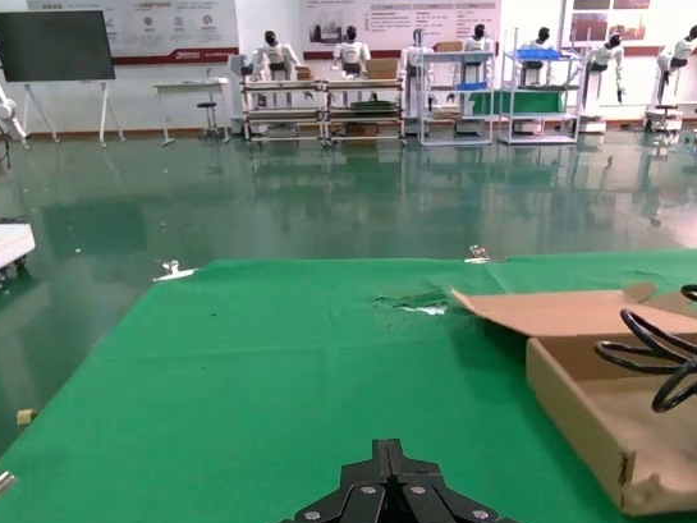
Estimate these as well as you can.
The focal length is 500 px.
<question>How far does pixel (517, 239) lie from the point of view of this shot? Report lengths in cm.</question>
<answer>About 274 centimetres</answer>
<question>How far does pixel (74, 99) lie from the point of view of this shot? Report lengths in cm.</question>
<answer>About 548 centimetres</answer>
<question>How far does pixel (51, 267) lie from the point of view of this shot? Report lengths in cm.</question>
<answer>About 266 centimetres</answer>
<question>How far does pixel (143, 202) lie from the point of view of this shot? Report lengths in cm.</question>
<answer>About 366 centimetres</answer>
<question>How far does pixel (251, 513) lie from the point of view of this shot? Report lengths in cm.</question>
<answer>About 39 centimetres</answer>
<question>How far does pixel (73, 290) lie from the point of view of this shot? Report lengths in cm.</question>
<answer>About 240 centimetres</answer>
